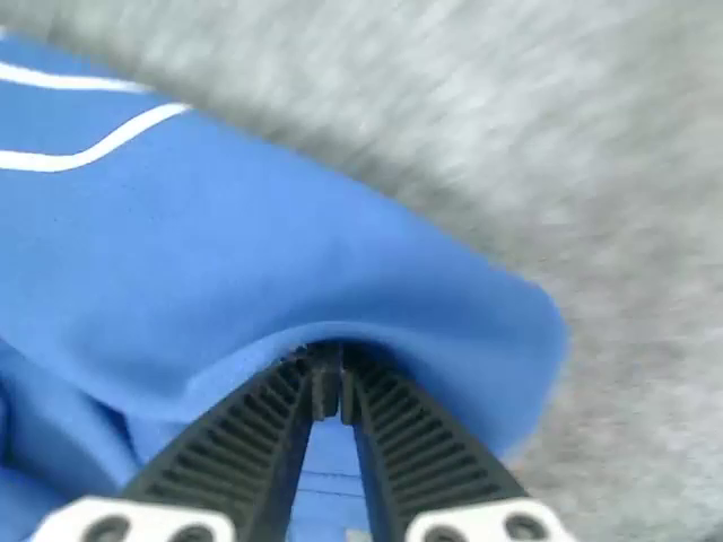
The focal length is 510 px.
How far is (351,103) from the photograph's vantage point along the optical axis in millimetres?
144

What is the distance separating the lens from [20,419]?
5.60 inches

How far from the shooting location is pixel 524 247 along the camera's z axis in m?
0.16

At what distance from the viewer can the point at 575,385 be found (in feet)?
0.57

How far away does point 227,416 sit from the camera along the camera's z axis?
0.326ft

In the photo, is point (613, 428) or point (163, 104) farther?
point (613, 428)

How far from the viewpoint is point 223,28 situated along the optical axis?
13.6 centimetres

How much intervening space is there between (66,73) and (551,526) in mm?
134

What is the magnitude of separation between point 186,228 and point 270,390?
0.137 feet

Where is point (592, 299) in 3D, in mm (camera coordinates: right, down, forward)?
(71, 9, 166)

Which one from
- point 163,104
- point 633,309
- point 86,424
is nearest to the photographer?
point 163,104

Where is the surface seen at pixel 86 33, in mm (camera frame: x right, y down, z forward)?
(-75, -62, 133)

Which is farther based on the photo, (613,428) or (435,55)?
(613,428)

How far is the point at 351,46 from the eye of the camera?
140 mm

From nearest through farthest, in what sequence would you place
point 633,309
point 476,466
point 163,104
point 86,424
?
point 476,466
point 163,104
point 86,424
point 633,309

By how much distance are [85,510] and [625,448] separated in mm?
172

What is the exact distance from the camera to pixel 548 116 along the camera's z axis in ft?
0.49

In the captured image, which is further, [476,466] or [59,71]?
[59,71]

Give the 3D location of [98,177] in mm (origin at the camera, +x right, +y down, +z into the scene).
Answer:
(-62, -21, 116)

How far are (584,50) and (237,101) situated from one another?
9.9cm

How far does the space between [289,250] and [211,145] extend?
1.17 inches

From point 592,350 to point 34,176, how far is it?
0.17 meters

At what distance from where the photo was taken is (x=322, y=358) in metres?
0.12
